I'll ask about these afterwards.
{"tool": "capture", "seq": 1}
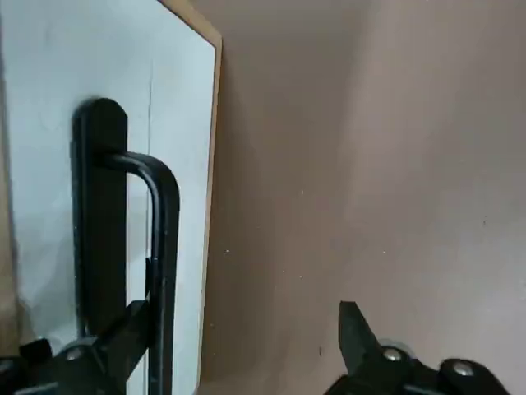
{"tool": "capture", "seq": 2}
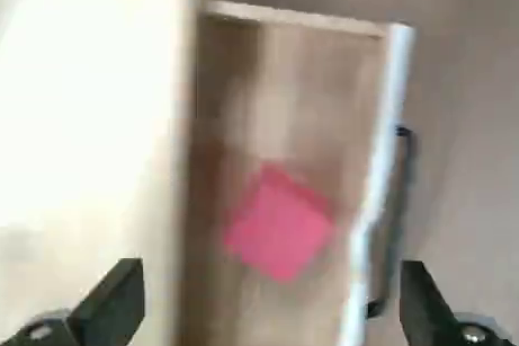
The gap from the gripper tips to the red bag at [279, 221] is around 175 millimetres.
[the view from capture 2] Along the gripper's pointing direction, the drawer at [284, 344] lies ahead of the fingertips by 292 millimetres.
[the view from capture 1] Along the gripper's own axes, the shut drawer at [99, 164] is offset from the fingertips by 58 millimetres to the left, 69 millimetres up and 19 millimetres back.
